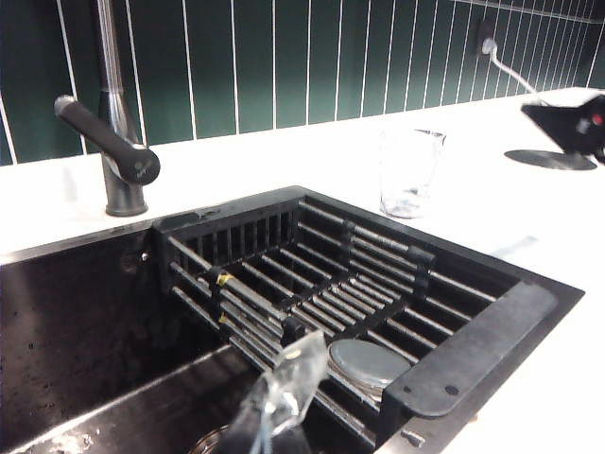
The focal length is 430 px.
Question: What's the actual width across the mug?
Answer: 7 cm

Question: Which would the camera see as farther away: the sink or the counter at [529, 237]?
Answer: the counter

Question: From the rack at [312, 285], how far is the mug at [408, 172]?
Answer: 18 cm

